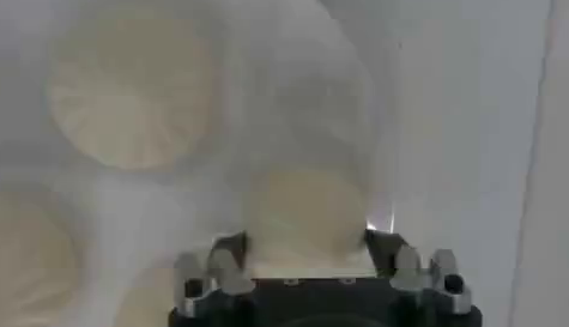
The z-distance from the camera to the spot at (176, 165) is 21.5 cm.
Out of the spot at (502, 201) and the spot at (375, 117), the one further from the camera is the spot at (502, 201).
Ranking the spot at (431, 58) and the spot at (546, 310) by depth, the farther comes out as the spot at (546, 310).
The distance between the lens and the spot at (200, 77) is 21.0 cm.
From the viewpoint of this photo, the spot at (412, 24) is 26.3 cm away.
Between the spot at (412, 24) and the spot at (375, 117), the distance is 7.3 cm.
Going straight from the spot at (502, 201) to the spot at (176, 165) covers 26.1 cm.
